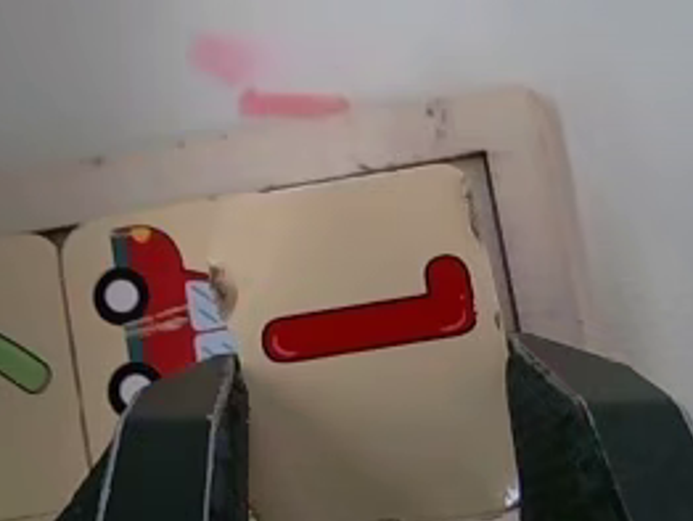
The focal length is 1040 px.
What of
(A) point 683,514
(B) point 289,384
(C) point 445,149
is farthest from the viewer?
(C) point 445,149

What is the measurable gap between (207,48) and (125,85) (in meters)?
0.012

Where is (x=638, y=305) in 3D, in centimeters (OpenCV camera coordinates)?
(3.8, 0.6, 13.8)

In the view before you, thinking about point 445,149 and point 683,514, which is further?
point 445,149

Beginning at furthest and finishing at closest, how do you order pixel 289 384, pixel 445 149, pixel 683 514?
pixel 445 149 > pixel 289 384 > pixel 683 514

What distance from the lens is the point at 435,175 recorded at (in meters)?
0.108

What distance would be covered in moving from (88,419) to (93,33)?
2.08 inches

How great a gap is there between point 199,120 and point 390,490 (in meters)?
0.065

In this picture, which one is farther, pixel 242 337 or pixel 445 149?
pixel 445 149

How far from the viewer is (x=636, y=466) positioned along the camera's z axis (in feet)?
0.242

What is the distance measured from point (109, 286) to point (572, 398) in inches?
2.76

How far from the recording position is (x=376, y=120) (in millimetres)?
140

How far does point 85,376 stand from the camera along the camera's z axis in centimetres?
13.1

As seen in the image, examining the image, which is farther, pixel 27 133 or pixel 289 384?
pixel 27 133

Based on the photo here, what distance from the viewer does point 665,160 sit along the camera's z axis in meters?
0.141

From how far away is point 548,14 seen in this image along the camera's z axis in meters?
0.143

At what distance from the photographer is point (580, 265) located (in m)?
0.138

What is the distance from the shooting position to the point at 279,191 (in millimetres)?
136

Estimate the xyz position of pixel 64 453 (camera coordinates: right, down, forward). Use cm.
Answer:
(-3.6, 2.5, 13.0)

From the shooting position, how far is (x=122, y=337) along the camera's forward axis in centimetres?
13.2

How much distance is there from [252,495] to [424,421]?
1.8 centimetres

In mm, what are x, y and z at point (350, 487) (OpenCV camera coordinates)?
(0, 21, 96)

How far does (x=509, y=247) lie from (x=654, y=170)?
0.074 feet
